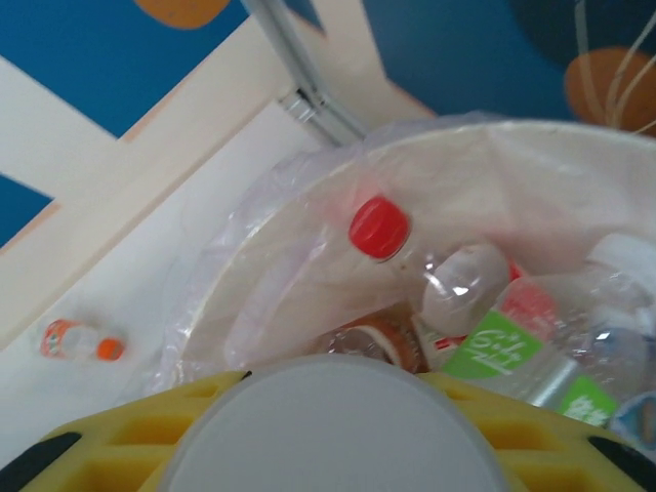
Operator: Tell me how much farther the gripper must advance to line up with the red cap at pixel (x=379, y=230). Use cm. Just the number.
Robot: 11.7
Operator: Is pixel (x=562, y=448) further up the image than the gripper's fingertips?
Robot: Nope.
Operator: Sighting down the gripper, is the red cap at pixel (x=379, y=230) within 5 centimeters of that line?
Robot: Yep.
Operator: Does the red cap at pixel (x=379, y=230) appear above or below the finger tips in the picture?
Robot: Above.
